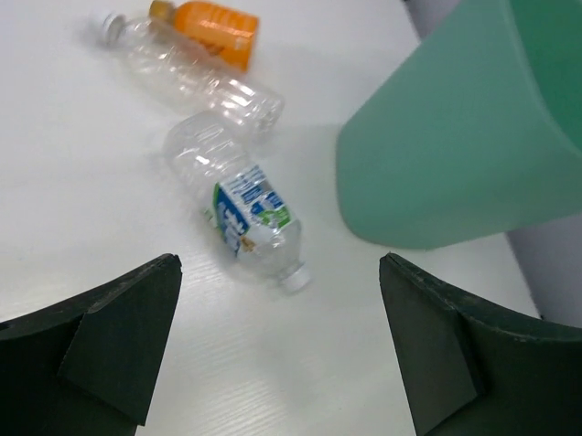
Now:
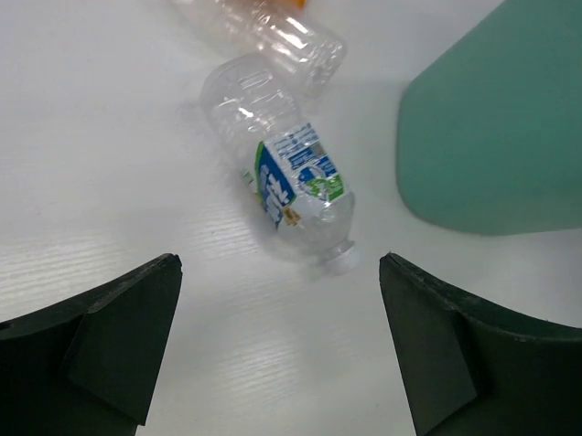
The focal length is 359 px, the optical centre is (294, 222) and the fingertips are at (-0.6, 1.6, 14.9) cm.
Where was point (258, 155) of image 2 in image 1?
[215, 195]
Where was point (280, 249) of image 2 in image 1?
[241, 275]
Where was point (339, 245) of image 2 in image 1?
[291, 266]
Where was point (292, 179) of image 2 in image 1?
[245, 212]
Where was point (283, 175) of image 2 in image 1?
[237, 209]
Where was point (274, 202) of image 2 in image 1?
[231, 233]
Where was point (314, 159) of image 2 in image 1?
[263, 194]
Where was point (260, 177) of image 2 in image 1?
[218, 213]
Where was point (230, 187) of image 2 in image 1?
[193, 224]
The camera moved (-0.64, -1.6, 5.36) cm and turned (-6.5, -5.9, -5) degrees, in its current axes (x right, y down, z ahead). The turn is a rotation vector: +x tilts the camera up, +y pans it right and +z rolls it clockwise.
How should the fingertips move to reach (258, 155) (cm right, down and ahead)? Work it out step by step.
Match in image 1: (215, 195)
Lens distortion: small
Corrected for the turn = (215, 195) rotated by (6.5, 5.9, 5) degrees = (256, 149)
Parallax in y = 149 - 155 = -6 px, too small to triangulate
Depth by eye ~ 28.1 cm
Right of the camera = (x - centre x) * depth / focal length = (258 - 294) * 28.1 / 359 = -2.8 cm
Down from the camera = (y - centre y) * depth / focal length = (155 - 222) * 28.1 / 359 = -5.2 cm
From the fingertips = (right, down, depth) - fingertips = (-2.8, -5.2, 28.1) - (-0.6, 1.6, 14.9) = (-2.2, -6.8, 13.2) cm
Would the fingertips close on that exact spot? no
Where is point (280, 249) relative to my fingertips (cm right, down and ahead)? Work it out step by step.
Match in image 1: (241, 275)
Lens distortion: small
Corrected for the turn = (241, 275) rotated by (6.5, 5.9, 5) degrees = (276, 230)
Parallax in y = 230 - 249 = -19 px
Pixels from centre = 230 - 222 = 8 px
Depth = (focal length * move down - pixels from centre * move ahead) / parallax = (359 * (-1.6) - 8 * 5.36) / (-19) = (-574.4 - 42.88) / (-19) = -617.28 / (-19) = 32.5 cm
Right of the camera = (x - centre x) * depth / focal length = (280 - 294) * 32.5 / 359 = -1.3 cm
Down from the camera = (y - centre y) * depth / focal length = (249 - 222) * 32.5 / 359 = 2.4 cm
From the fingertips = (right, down, depth) - fingertips = (-1.3, 2.4, 32.5) - (-0.6, 1.6, 14.9) = (-0.7, 0.8, 17.6) cm
Would the fingertips close on that exact spot? no
